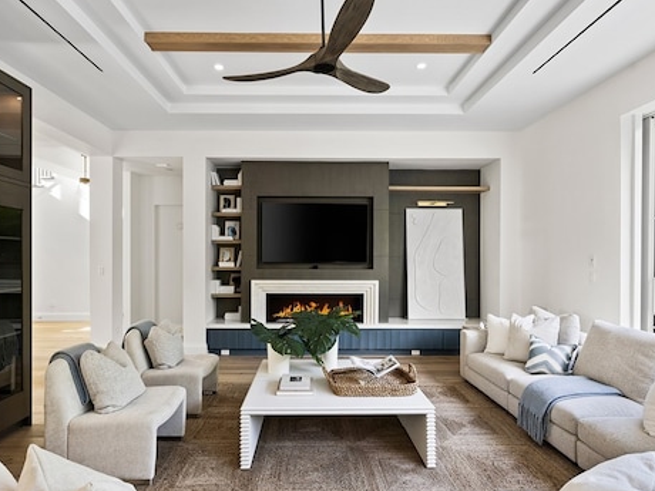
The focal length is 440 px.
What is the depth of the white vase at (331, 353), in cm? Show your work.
Opposite edges: (336, 337), (334, 368)
True span ≈ 25.0 cm
Span in pixels = √((336 − 334)² + (368 − 337)²) = 31 px
Depth = focal length × true span / span in pixels = 440 × 25.0 / 31 = 354.8 cm
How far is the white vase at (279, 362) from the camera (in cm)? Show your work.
Opposite edges: (270, 344), (270, 374)
True span ≈ 24.1 cm
Span in pixels = 374 − 344 = 30 px
Depth = focal length × true span / span in pixels = 440 × 24.1 / 30 = 353.5 cm
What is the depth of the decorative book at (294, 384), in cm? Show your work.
Opposite edges: (277, 386), (312, 386)
True span ≈ 23.7 cm
Span in pixels = 312 − 277 = 35 px
Depth = focal length × true span / span in pixels = 440 × 23.7 / 35 = 297.9 cm
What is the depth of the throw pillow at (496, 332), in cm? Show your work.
Opposite edges: (498, 316), (494, 354)
True span ≈ 36.9 cm
Span in pixels = √((498 − 494)² + (354 − 316)²) = 38 px
Depth = focal length × true span / span in pixels = 440 × 36.9 / 38 = 427.3 cm
